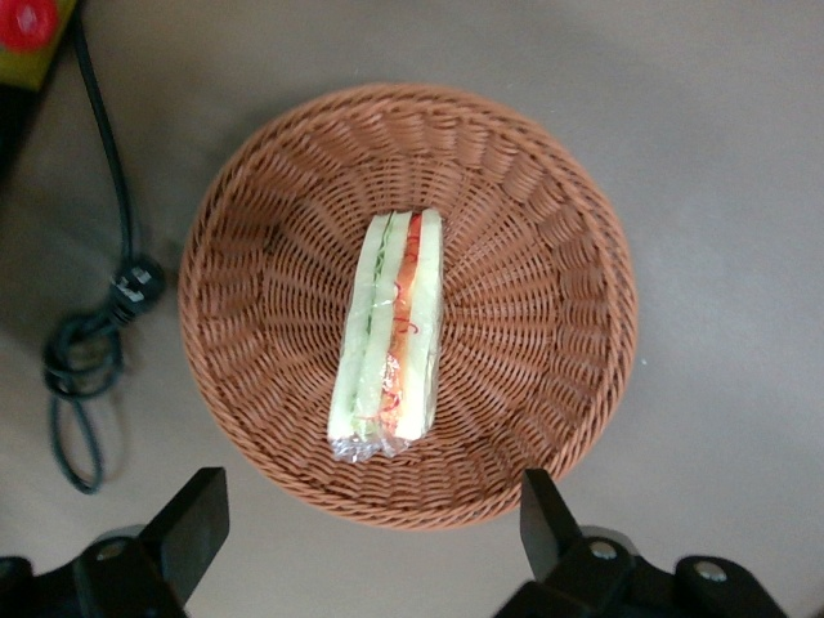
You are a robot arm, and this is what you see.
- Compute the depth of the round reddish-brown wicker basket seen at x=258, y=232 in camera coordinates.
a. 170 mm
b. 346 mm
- b
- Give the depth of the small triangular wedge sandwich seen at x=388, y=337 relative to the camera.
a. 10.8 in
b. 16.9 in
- a
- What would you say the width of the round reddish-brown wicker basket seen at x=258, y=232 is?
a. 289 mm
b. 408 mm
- a
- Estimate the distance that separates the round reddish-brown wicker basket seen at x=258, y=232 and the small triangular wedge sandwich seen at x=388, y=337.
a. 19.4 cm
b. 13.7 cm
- b
